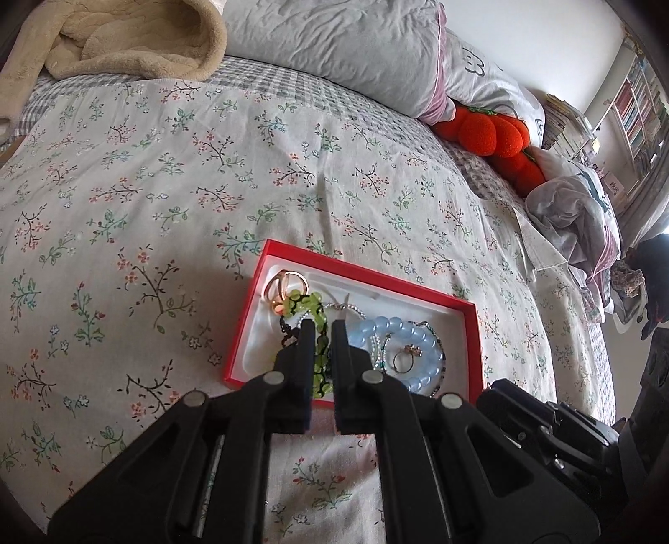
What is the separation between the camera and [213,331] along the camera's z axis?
16.9 cm

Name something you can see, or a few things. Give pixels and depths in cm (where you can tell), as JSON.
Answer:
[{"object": "small ring", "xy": [403, 360]}, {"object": "pale blue bead bracelet", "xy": [418, 335]}, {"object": "red box", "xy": [359, 278], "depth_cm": 18.2}]

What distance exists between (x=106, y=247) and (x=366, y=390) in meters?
0.221

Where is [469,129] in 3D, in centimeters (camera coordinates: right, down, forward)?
(42.4, -38.8, 58.6)

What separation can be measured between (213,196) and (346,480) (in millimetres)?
280

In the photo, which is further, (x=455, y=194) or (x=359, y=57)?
(x=359, y=57)

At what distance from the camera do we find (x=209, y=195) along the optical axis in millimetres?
243

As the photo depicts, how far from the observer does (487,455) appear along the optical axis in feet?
0.150

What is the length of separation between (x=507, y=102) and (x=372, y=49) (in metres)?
0.509

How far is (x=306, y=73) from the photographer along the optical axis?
50.8 centimetres

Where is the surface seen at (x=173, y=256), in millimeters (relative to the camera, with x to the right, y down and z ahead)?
(-123, -6, 186)

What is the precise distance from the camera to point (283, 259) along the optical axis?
17.3 cm

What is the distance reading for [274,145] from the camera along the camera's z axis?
0.988 feet

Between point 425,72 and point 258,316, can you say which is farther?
point 425,72

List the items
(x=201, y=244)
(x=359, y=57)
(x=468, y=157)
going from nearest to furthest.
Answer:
(x=201, y=244), (x=359, y=57), (x=468, y=157)

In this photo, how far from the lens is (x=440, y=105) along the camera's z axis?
1.775ft

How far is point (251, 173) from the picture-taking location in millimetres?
291

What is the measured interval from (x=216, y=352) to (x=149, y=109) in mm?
341
